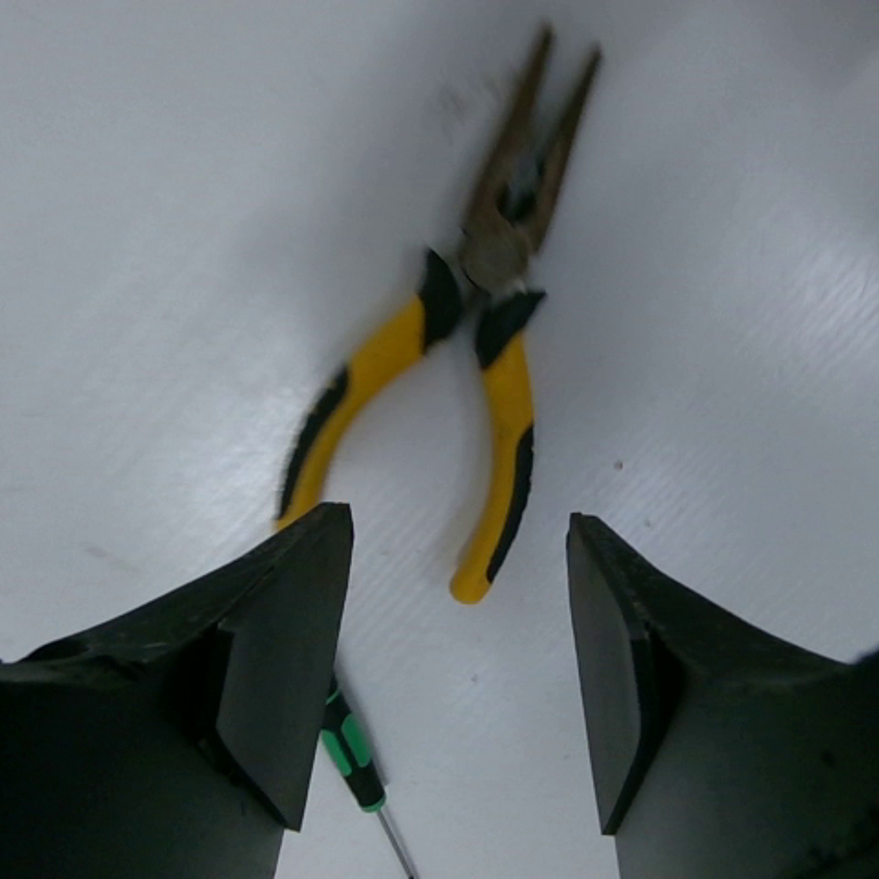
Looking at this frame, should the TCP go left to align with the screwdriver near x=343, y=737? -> Yep
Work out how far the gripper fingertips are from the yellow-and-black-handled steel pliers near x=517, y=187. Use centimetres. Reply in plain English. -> Something like 10.1 cm.
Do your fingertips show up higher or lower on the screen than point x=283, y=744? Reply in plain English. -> In the image, the fingertips appear higher than point x=283, y=744.
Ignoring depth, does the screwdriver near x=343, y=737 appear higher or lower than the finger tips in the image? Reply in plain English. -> In the image, the screwdriver near x=343, y=737 appears lower than the finger tips.
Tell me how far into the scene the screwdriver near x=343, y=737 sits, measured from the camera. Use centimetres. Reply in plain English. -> Roughly 23.6 cm.
